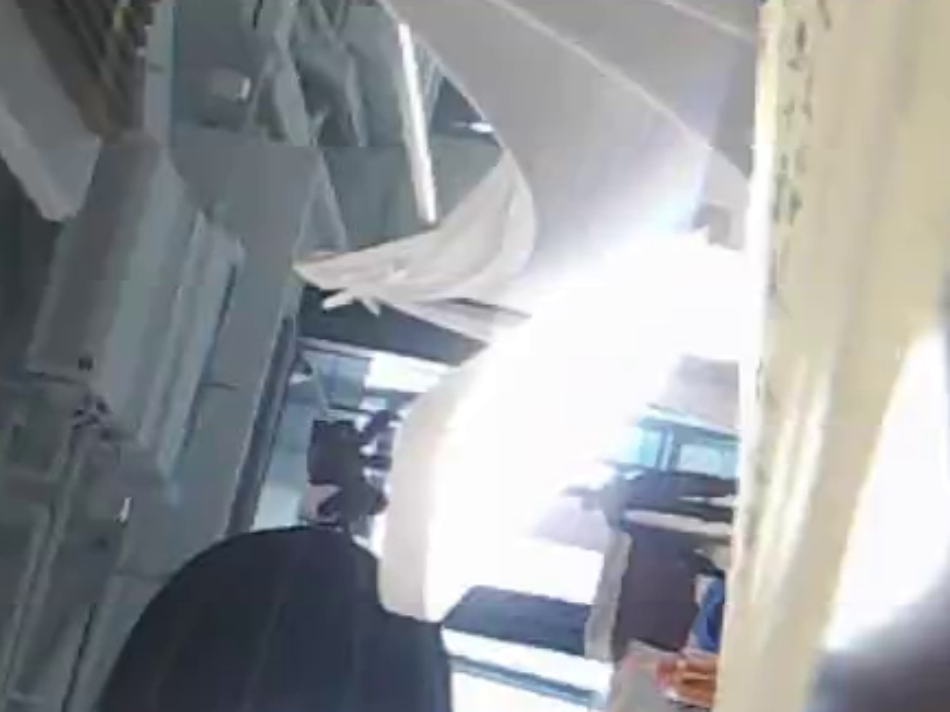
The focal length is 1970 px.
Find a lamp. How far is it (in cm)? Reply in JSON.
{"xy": [270, 673], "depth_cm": 420.4}
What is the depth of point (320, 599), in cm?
430.8
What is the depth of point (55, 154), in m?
5.283
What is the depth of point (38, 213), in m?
5.611
